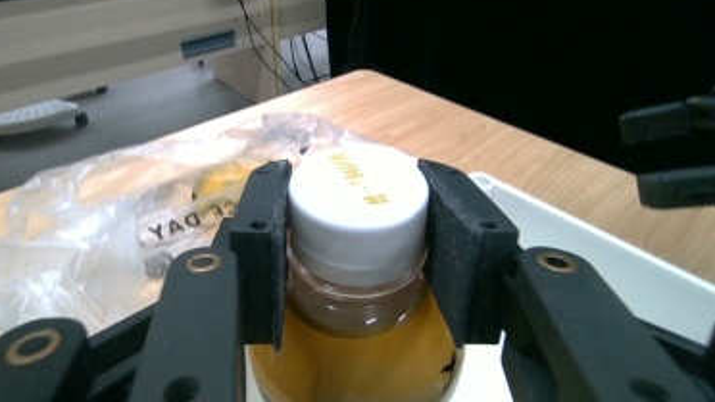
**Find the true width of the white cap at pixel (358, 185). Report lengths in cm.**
2.7 centimeters

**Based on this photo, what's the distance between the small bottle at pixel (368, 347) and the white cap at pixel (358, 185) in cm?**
3.4 centimeters

